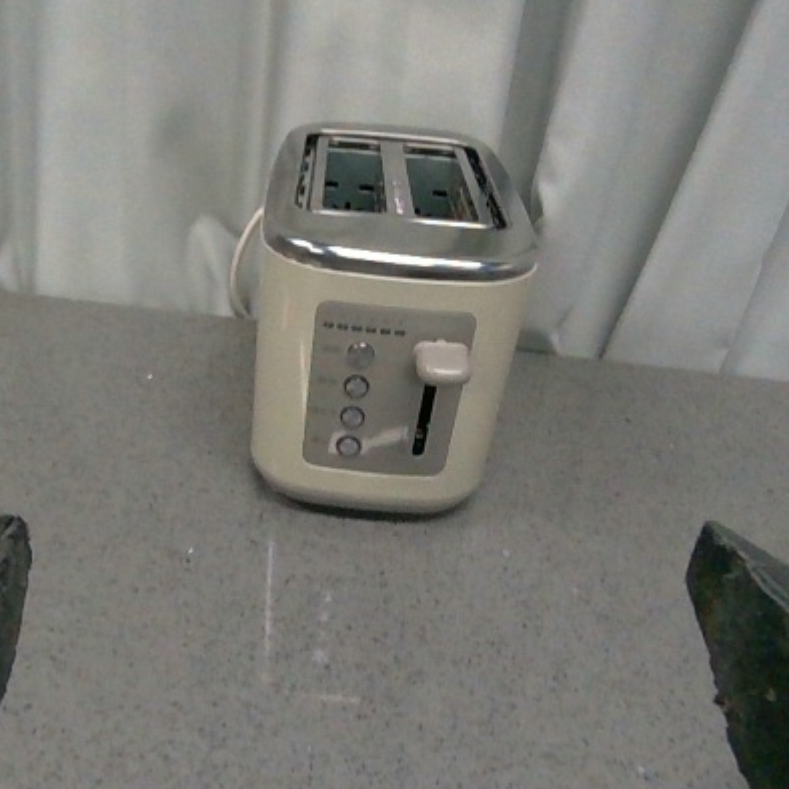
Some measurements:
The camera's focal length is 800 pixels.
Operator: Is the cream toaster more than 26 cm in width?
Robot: no
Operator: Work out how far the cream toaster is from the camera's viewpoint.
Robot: The camera is 41.8 cm from the cream toaster.
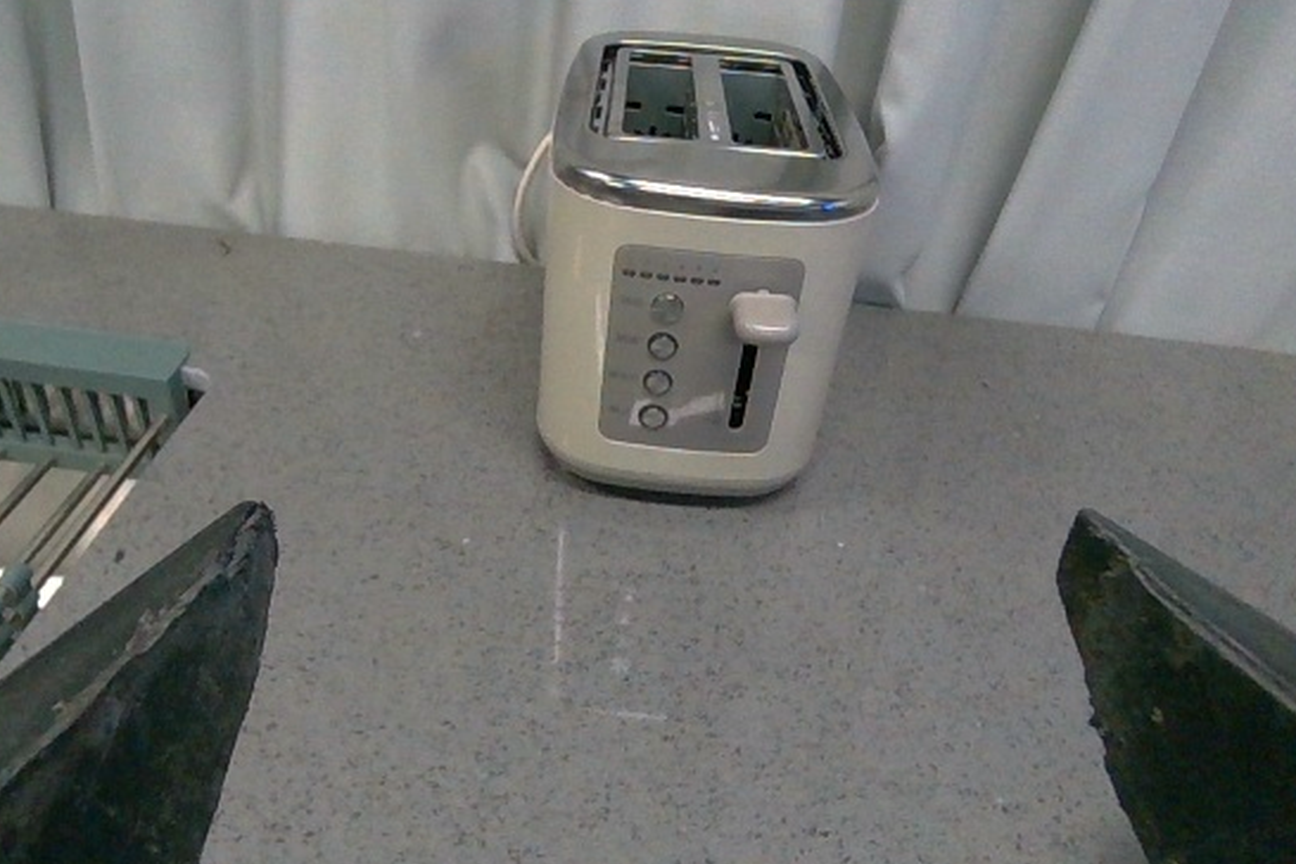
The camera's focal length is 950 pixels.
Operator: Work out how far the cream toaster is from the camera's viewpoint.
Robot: The camera is 39.8 cm from the cream toaster.
